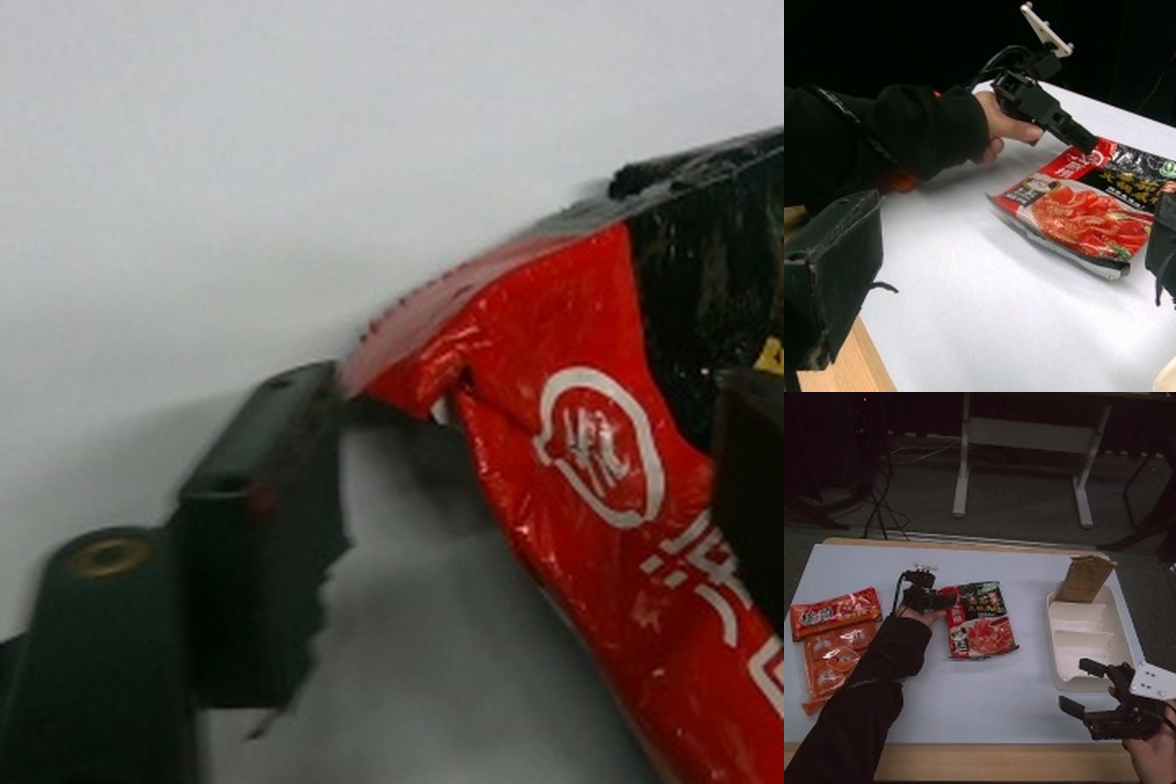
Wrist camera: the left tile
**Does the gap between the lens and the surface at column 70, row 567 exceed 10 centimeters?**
no

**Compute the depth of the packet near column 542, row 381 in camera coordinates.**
10.8 centimeters

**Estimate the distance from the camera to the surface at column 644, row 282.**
12.0 centimeters

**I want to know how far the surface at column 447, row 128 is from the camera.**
16.5 centimeters

